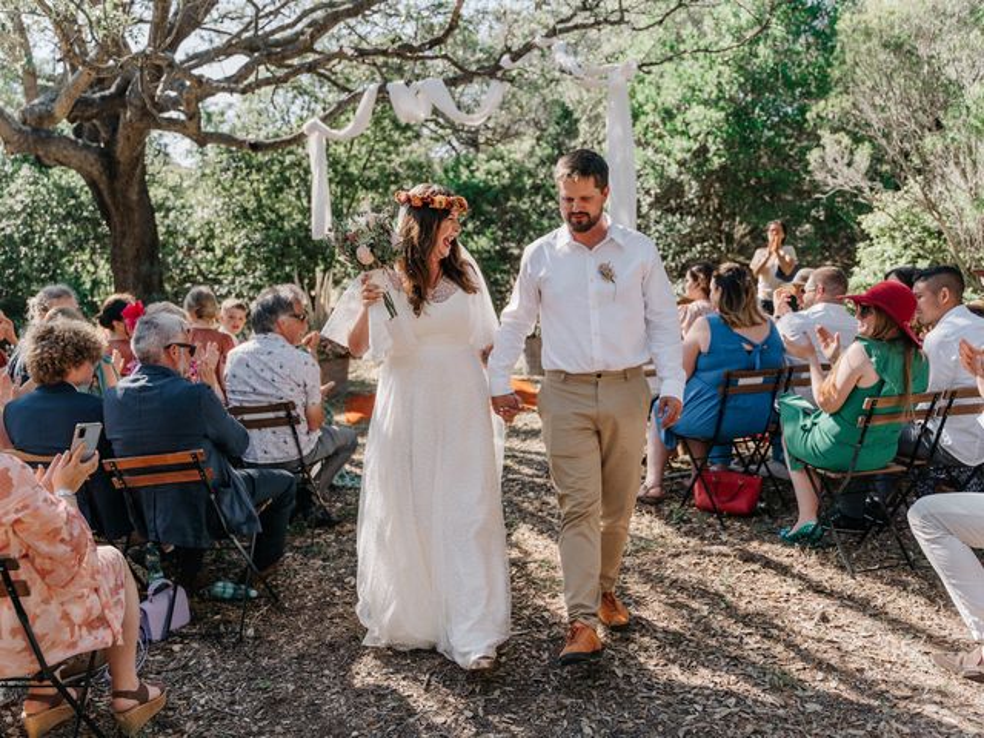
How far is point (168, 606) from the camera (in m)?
4.30
